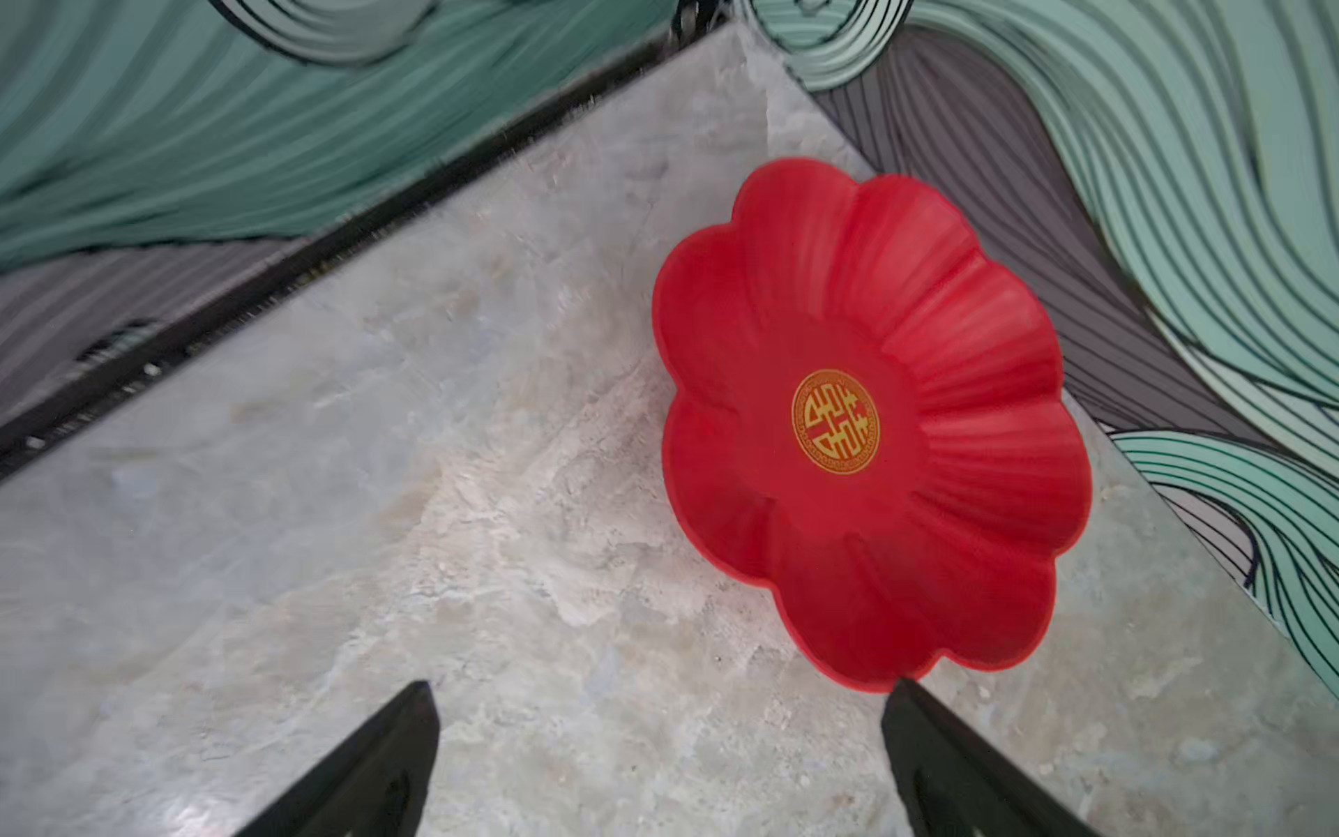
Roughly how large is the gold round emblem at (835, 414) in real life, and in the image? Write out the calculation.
True span ~ 6.0 cm
Edge pixels: (835, 370), (835, 473)
Apparent span = 473 - 370 = 103 px
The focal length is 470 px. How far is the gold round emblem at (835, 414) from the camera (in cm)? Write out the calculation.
Depth = focal length * true span / apparent span = 470 * 6.0 / 103 = 27.4 cm
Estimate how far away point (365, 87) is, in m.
0.232
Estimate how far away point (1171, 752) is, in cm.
29.7
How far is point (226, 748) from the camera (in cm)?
17.6
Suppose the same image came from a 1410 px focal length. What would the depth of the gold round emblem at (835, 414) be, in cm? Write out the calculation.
Depth = focal length * true span / apparent span = 1410 * 6.0 / 103 = 82.1 cm
